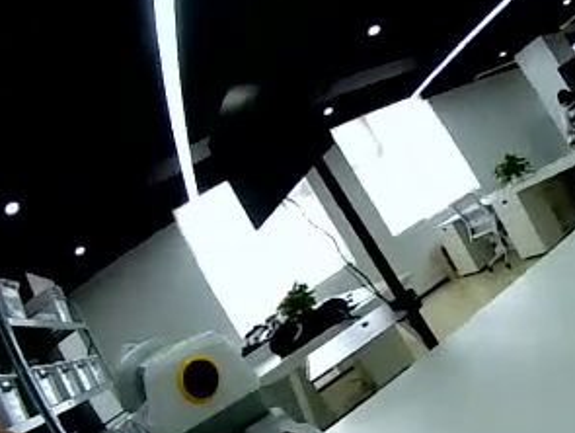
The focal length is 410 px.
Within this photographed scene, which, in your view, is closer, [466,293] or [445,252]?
[466,293]

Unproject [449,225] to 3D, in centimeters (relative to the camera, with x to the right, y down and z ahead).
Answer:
(194.3, 8.3, 471.0)

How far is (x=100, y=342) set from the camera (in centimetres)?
449.0

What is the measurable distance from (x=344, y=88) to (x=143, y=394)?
5.093 m

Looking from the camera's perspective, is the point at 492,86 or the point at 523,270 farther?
the point at 492,86

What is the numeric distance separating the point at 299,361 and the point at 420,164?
392.0 centimetres

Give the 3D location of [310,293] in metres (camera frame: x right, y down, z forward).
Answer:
(0.188, 0.635, 3.379)

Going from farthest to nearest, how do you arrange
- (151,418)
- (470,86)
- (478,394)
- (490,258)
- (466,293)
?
1. (470,86)
2. (490,258)
3. (466,293)
4. (478,394)
5. (151,418)

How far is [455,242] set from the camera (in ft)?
15.468

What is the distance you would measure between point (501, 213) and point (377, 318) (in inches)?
130.20

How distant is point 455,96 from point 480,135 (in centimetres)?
71.7

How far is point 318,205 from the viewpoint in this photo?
16.536 feet

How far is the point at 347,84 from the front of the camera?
496.3cm

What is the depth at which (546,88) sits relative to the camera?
4969 millimetres

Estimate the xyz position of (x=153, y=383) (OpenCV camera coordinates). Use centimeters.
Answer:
(-8.2, 8.9, 21.3)

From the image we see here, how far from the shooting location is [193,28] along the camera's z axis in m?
3.026

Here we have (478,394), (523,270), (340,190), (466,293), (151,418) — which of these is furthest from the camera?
(466,293)

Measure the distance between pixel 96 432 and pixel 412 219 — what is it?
4.341 m

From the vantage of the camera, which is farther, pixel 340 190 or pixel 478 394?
pixel 340 190

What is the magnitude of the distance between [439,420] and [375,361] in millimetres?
2596

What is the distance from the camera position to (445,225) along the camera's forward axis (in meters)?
4.780

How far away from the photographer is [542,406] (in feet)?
1.277

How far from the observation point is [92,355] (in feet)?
10.098
